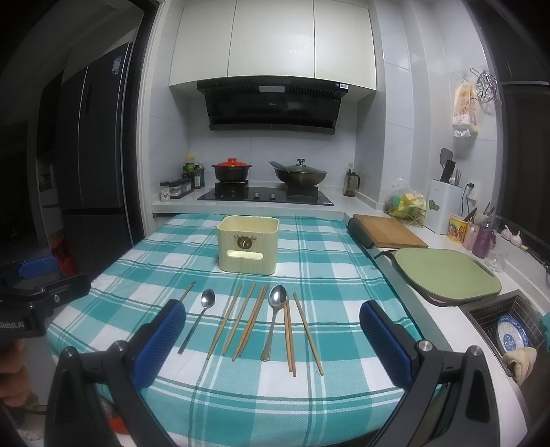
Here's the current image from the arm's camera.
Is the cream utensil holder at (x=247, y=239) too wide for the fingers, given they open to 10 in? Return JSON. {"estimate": false}
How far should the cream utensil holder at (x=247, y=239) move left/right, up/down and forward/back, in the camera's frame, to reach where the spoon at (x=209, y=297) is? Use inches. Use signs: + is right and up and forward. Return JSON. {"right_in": -3.0, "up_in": -5.0, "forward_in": -3.5}
